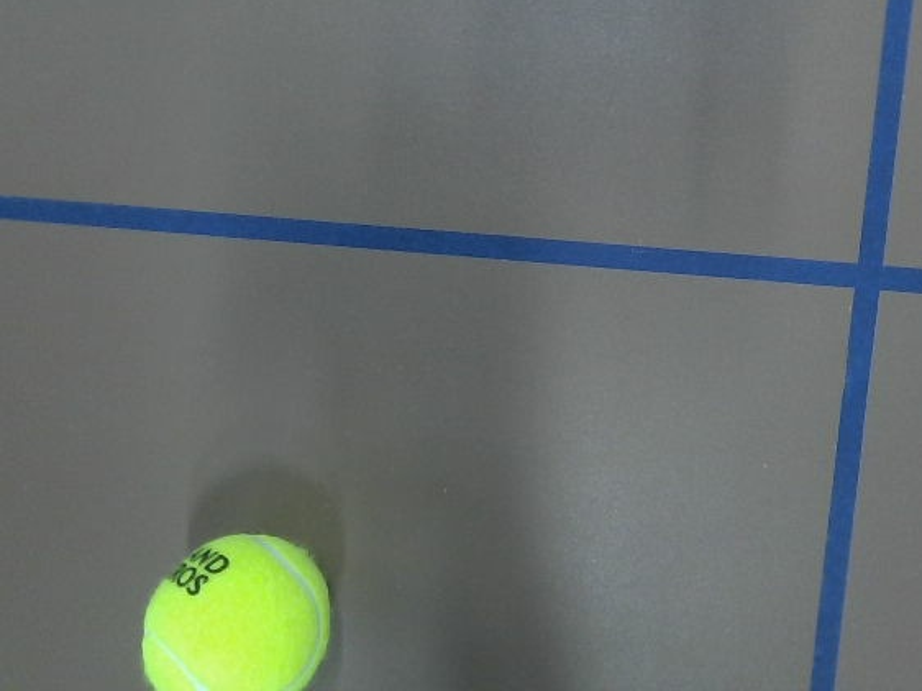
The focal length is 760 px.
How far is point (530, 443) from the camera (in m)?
0.321
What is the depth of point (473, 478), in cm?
32.3
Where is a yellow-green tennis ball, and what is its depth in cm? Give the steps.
Pixel: (238, 616)
Opposite edges: (146, 613), (328, 613)
Apparent size = 328 − 146 = 182 px
Actual size ≈ 6.5 cm
Distance = focal length × actual size / apparent size = 760 × 6.5 / 182 = 27.1 cm
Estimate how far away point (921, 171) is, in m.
0.306
